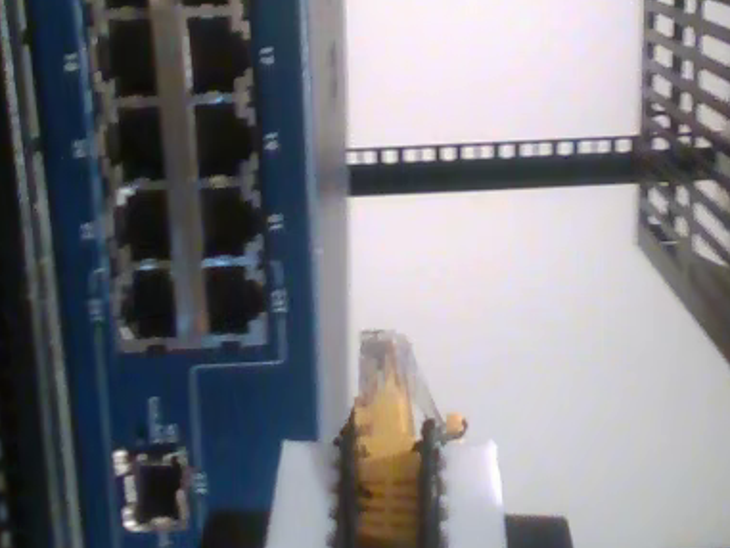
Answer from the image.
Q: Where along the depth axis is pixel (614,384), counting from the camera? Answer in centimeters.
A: 445.1 centimeters.
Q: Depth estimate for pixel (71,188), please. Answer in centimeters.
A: 19.7 centimeters.
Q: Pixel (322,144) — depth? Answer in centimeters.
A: 22.3 centimeters.
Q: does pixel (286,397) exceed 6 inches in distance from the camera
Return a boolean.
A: True
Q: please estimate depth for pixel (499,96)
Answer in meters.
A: 3.453 meters.
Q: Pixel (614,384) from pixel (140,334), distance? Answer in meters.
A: 4.377 meters.
